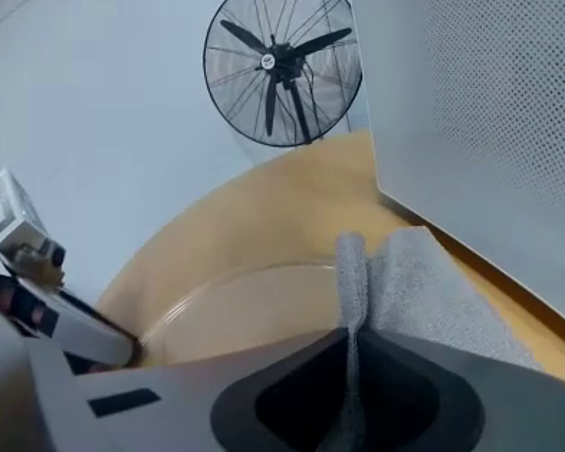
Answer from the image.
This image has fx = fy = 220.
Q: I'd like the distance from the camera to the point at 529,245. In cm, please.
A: About 6.2cm.
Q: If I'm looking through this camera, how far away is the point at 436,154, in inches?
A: The point at 436,154 sits about 4.3in away.
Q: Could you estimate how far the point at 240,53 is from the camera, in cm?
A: That's 86.3cm.
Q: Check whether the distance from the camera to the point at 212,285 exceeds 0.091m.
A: Yes
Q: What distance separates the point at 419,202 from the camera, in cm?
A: It's roughly 14.8cm from the lens.
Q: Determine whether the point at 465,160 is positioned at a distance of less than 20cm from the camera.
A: Yes
